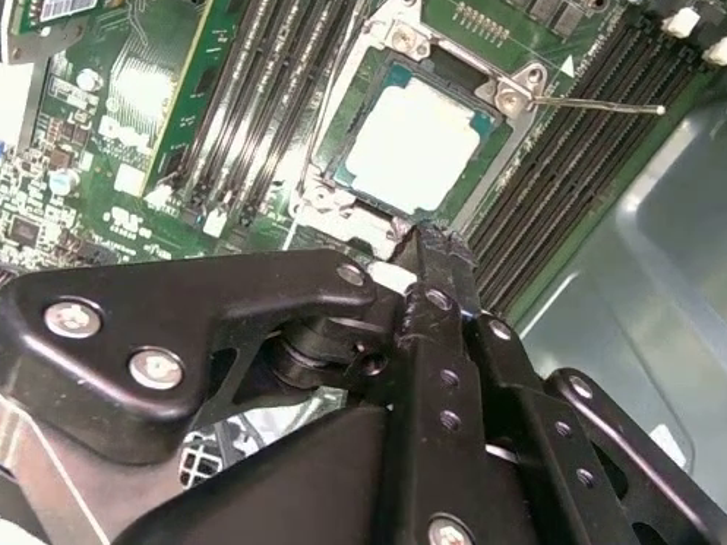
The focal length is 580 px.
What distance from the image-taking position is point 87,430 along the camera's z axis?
0.218ft

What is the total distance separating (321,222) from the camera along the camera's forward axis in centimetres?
24.6

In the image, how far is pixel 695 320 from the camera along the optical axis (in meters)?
0.184

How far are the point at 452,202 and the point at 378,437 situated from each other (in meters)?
0.179

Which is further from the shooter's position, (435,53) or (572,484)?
(435,53)

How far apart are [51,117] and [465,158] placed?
16.4 cm

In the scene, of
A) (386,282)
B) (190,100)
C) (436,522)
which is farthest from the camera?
(190,100)

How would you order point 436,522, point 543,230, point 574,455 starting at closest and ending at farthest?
1. point 436,522
2. point 574,455
3. point 543,230

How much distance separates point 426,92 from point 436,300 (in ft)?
0.397

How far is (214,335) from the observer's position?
0.083 metres

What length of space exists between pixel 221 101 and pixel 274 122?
21mm

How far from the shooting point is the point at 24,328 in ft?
0.218

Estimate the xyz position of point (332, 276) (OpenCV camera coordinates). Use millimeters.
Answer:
(-6, 1, 111)

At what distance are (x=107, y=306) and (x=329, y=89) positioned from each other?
167 millimetres

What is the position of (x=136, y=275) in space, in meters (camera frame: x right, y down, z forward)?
(-0.032, 0.000, 0.084)

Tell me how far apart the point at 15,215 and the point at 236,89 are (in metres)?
0.116

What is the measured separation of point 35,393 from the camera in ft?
0.219

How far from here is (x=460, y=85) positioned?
0.222 meters

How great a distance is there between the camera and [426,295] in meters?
0.122

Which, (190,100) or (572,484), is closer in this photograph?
(572,484)

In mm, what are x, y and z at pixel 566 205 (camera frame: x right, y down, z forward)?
(87, -29, 245)

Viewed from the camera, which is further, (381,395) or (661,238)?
(661,238)

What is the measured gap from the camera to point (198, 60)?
19.5cm
